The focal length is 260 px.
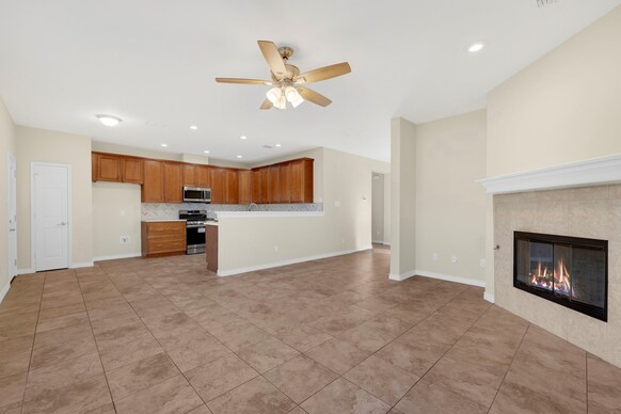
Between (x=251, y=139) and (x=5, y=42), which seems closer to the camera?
(x=5, y=42)

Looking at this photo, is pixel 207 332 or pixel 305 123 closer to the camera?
pixel 207 332

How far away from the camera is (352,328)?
2610 millimetres

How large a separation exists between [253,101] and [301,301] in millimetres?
2885

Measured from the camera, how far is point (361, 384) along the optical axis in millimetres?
1771

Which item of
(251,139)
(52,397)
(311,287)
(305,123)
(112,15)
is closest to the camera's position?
(52,397)

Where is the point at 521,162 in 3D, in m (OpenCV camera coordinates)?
(2.36, -0.49, 2.93)

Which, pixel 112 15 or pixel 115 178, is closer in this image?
pixel 112 15

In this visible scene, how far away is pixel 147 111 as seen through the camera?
409 centimetres

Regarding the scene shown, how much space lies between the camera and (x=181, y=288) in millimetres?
3863

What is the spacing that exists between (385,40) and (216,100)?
7.96ft

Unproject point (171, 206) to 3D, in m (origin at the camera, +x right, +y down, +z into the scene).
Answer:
(-3.87, -0.01, 7.08)

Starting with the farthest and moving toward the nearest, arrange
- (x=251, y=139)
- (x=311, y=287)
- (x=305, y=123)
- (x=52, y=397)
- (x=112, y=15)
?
(x=251, y=139), (x=305, y=123), (x=311, y=287), (x=112, y=15), (x=52, y=397)

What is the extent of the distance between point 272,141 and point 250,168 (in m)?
2.94

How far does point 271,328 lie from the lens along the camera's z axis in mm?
2604

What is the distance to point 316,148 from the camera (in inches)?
258

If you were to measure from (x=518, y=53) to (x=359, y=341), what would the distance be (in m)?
3.20

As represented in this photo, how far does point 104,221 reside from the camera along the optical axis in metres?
6.01

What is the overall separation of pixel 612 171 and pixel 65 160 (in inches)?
308

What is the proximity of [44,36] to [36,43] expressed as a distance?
7.5 inches

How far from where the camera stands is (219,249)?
4608mm

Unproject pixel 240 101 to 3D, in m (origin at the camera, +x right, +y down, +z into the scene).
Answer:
(-1.02, -1.52, 3.74)

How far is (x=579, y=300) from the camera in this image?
2355mm
